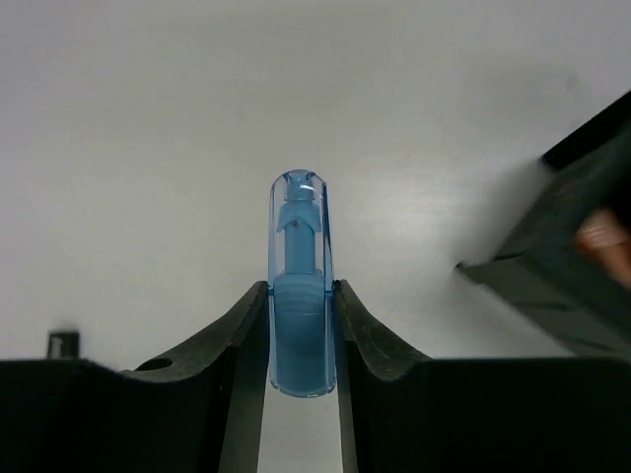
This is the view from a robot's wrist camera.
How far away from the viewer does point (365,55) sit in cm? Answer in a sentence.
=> The depth is 28.7 cm.
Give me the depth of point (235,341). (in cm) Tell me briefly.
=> Roughly 8.7 cm.
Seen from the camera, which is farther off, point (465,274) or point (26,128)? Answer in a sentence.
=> The more distant is point (26,128).
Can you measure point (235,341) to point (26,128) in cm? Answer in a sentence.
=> That's roughly 34.2 cm.
